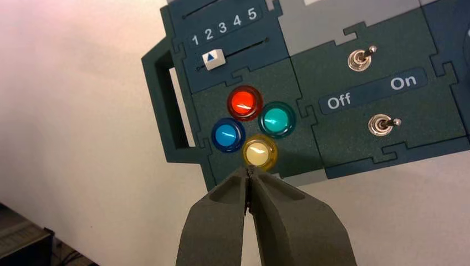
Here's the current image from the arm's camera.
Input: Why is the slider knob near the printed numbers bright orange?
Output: It's white, not orange.
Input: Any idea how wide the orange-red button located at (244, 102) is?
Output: 3.2 centimetres.
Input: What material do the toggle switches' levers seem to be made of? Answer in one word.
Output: Metal
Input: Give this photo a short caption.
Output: Gripper over a control panel
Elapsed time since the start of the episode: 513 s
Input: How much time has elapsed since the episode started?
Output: 513 seconds have elapsed since the episode started.
